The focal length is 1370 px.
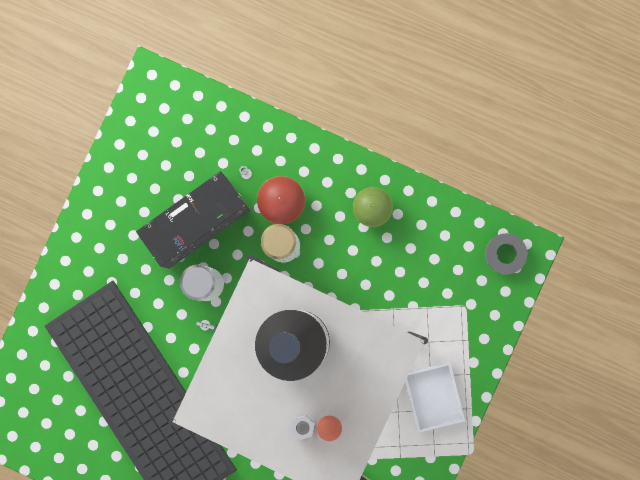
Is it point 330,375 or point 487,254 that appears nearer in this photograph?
point 330,375

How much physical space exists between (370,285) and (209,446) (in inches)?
14.07

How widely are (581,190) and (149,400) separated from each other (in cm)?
117.1

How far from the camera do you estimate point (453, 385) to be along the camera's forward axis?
7.055ft

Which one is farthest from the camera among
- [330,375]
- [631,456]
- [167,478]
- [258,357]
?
[631,456]

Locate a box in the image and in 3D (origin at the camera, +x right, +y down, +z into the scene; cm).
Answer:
(193, 221), at (-19.2, -2.8, 208.8)

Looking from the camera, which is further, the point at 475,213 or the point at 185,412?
the point at 475,213

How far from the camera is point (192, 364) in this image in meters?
2.176

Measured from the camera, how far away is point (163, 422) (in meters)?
2.155

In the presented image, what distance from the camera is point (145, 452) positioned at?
7.076 feet

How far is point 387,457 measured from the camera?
2.158 m

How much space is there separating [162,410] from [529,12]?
1.286m

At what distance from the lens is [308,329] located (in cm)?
144.2

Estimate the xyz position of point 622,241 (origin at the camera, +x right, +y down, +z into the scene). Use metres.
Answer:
(0.639, 0.003, 2.903)

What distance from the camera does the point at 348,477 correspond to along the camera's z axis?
5.389ft

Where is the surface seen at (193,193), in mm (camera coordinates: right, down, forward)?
(-192, -71, 2090)

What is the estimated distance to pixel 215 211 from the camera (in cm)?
208.8

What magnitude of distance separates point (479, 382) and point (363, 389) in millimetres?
552
